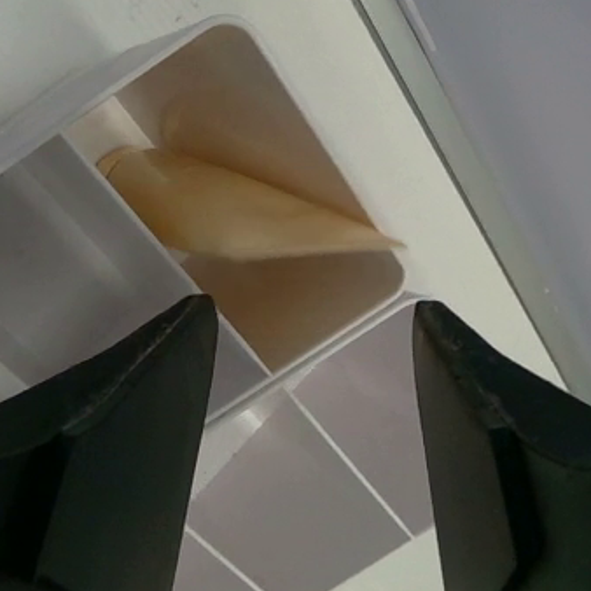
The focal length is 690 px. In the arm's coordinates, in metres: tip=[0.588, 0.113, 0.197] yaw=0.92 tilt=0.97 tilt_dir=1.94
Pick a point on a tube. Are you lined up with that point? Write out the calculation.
Tube: pixel (243, 210)
Going straight down, the gripper lands at: (91, 241)
Gap right in the image ≈ 0.010 m
Gap up in the image ≈ 0.018 m
Image right, in the arm's axes = (cos(yaw), sin(yaw)) = (cos(0.92), sin(0.92)) = (0.606, 0.796)
Image up, in the arm's axes = (-sin(yaw), cos(yaw)) = (-0.796, 0.606)
Move = gap right × image right + gap up × image up = 0.010 × (0.606, 0.796) + 0.018 × (-0.796, 0.606) = (-0.008, 0.019) m
Target = tip + move = (0.588, 0.113) + (-0.008, 0.019) = (0.580, 0.132) m
Length of the move = √((-0.008)² + 0.019²) = 0.021 m
Lined up (within 0.02 m)? 0.021 ≥ 0.02, so no
